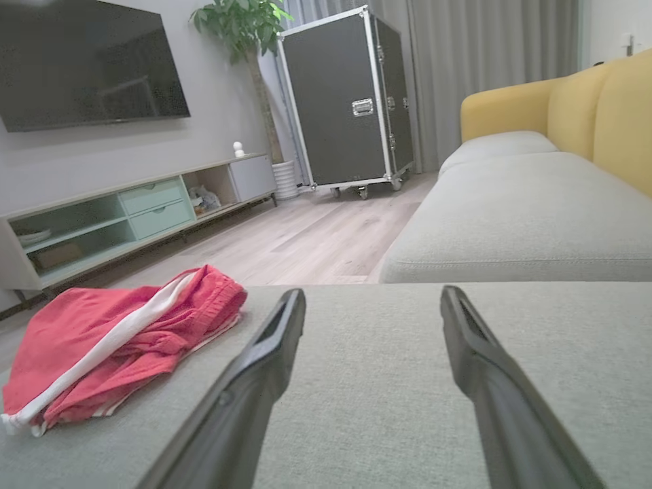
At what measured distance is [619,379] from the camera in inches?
7.98

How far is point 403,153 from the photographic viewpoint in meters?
2.991

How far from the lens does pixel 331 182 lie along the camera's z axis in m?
2.876

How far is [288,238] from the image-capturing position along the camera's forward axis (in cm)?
214.7

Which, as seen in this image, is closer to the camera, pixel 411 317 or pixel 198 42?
pixel 411 317

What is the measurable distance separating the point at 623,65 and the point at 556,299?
122.5 cm

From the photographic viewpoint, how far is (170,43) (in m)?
2.781

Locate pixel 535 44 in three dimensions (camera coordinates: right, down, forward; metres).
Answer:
(1.826, -1.762, 2.808)

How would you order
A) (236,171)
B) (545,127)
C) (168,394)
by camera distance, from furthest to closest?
(236,171) → (545,127) → (168,394)

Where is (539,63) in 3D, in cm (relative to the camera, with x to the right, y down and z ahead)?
(188.5, -161.5, 283.4)

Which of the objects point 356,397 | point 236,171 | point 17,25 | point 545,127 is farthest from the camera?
point 236,171

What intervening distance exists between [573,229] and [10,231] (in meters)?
2.171

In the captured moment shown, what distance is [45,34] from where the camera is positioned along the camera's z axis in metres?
1.979

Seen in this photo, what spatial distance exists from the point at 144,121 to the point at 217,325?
252.8cm

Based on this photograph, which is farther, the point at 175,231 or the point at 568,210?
the point at 175,231

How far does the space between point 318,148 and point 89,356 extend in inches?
104.02

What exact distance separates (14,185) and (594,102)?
2.769m

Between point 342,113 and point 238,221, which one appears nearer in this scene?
point 342,113

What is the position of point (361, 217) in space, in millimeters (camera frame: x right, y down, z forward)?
(243, -181, 2274)

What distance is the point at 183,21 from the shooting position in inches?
113.45

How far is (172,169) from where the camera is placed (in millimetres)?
2733

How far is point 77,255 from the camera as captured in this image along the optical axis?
204.3 cm

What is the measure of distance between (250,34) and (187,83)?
793mm
